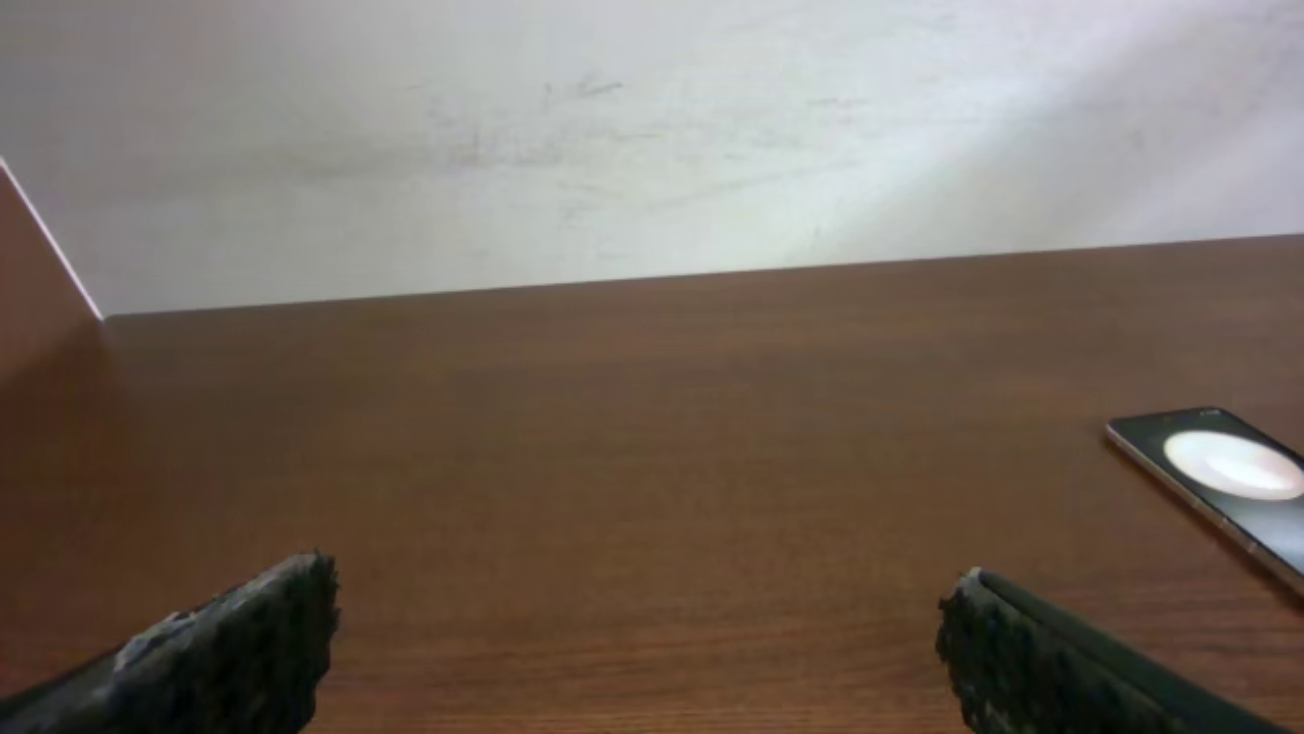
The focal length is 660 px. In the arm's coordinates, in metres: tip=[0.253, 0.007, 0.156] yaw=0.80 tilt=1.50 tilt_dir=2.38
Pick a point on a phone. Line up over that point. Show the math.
Phone: at (1219, 461)
Going straight down, the gripper lands: below the picture
Offset right in the picture ≈ 0.277 m
Offset up in the picture ≈ 0.202 m
Picture right, in the arm's axes = (cos(yaw), sin(yaw)) = (cos(0.80), sin(0.80)) = (0.697, 0.717)
Picture up, in the arm's axes = (-sin(yaw), cos(yaw)) = (-0.717, 0.697)
Move = offset right * picture right + offset up * picture up = 0.277 * (0.697, 0.717) + 0.202 * (-0.717, 0.697) = (0.048, 0.339) m
New position = tip + move = (0.253, 0.007) + (0.048, 0.339) = (0.301, 0.346) m
Distance to move = sqrt(0.048^2 + 0.339^2) = 0.342 m
Lined up before the move (within 0.02 m)? 0.342 >= 0.02, so no
